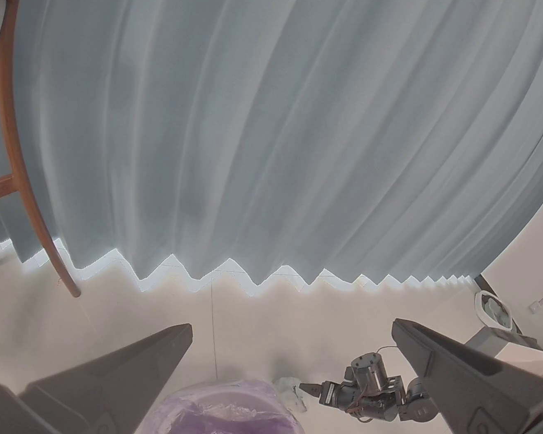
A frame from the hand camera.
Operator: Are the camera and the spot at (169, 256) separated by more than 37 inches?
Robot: nope
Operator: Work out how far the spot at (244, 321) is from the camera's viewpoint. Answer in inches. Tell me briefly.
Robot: Maybe 24.4 inches.
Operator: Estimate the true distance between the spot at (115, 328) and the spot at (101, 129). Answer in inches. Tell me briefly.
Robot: About 19.3 inches.
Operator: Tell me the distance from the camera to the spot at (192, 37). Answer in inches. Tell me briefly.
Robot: Approximately 11.4 inches.
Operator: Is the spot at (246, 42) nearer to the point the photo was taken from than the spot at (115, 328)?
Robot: yep
